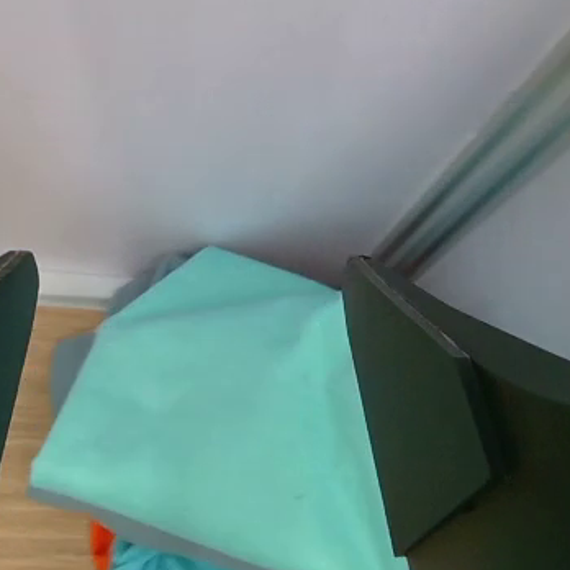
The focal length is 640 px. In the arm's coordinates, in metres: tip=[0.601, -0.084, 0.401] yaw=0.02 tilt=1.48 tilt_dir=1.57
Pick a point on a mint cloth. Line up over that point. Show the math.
Mint cloth: pixel (212, 425)
Where the gripper would land: (108, 486)
Error right in the picture ~ 0.059 m
Error up in the picture ~ 0.034 m
Picture right, in the arm's axes = (cos(yaw), sin(yaw)) = (cos(0.02), sin(0.02)) = (1.000, 0.020)
Picture up, in the arm's axes = (-sin(yaw), cos(yaw)) = (-0.020, 1.000)
Move = error right * picture right + error up * picture up = 0.059 * (1.000, 0.020) + 0.034 * (-0.020, 1.000) = (0.058, 0.035) m
Goal = tip + move = (0.601, -0.084) + (0.058, 0.035) = (0.659, -0.049) m
Distance to move = sqrt(0.058**2 + 0.035**2) = 0.068 m
Lined up before moving (within 0.02 m)? 0.068 >= 0.02, so no
